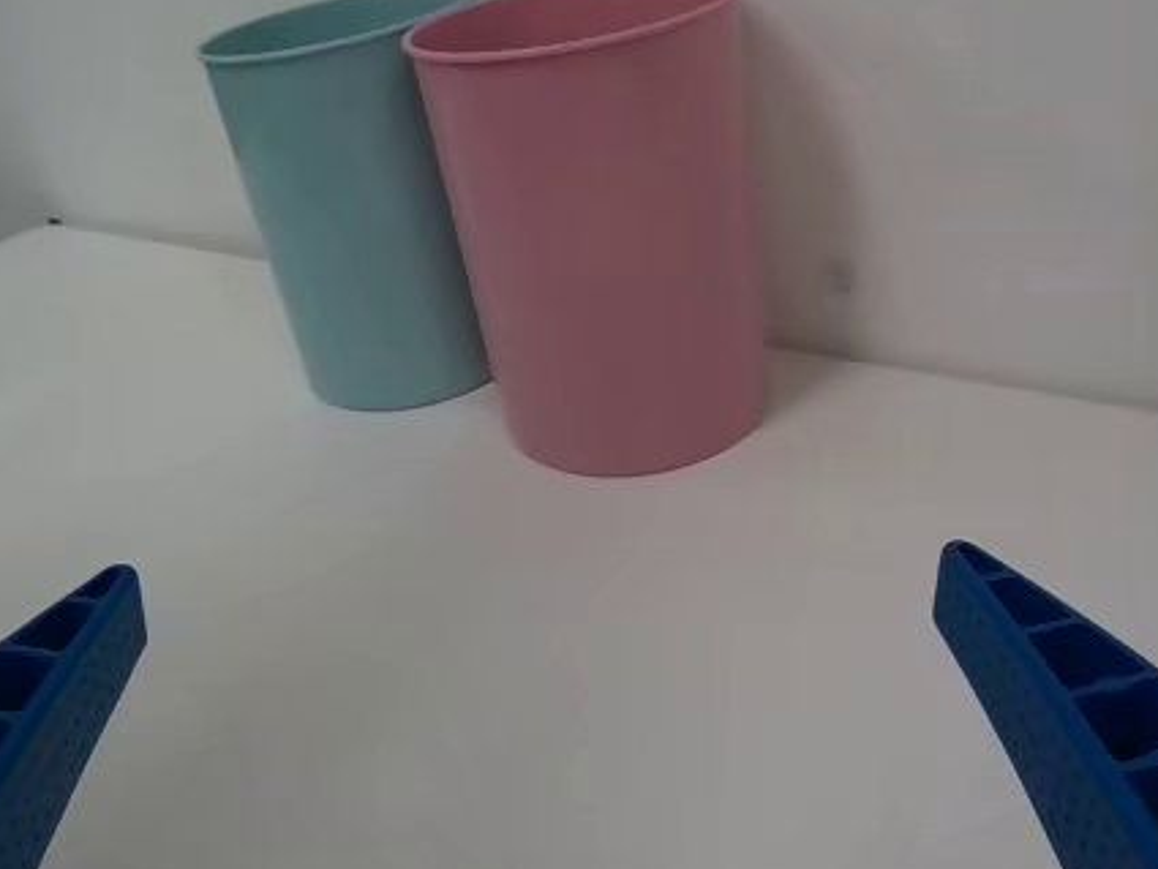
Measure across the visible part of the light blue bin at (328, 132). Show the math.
True size ≈ 26.0 cm
Opposite edges: (332, 2), (353, 407)
Size in pixels = √((353 - 332)² + (407 - 2)²) = 406 px
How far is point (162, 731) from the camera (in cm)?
43.6
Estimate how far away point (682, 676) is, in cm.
41.3
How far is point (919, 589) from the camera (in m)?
0.43
